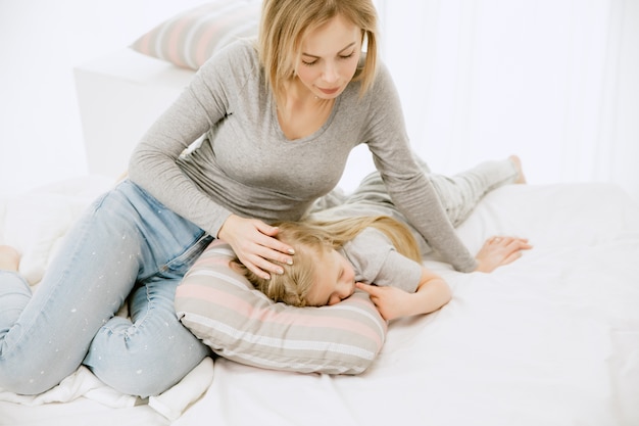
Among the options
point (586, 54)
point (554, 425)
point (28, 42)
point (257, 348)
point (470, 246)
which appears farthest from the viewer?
point (28, 42)

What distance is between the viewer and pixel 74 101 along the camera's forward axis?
318cm

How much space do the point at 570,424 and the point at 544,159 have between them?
192cm

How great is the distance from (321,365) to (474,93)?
6.11 ft

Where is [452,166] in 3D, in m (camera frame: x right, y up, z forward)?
(0.61, 0.22, 2.82)

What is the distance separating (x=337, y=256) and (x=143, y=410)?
0.49 m

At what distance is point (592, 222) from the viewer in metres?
1.68

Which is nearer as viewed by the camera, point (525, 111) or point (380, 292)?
point (380, 292)

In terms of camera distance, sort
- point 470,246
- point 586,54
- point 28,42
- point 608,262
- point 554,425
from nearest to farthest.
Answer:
point 554,425
point 608,262
point 470,246
point 586,54
point 28,42

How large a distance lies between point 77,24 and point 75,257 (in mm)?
2460

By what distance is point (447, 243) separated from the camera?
1567 millimetres

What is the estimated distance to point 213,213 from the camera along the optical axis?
1307mm

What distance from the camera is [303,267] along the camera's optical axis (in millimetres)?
1252

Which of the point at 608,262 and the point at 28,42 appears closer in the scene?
the point at 608,262

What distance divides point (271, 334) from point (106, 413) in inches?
13.0

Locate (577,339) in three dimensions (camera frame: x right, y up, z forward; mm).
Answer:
(497, -244, 1188)

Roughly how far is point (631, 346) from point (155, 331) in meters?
0.90

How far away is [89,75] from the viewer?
238cm

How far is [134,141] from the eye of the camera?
7.88 ft

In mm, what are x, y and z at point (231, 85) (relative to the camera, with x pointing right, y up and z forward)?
(-191, 276, 1334)

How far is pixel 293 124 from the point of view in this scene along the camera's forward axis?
54.1 inches

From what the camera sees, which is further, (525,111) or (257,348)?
(525,111)

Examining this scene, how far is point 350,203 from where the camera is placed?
176cm
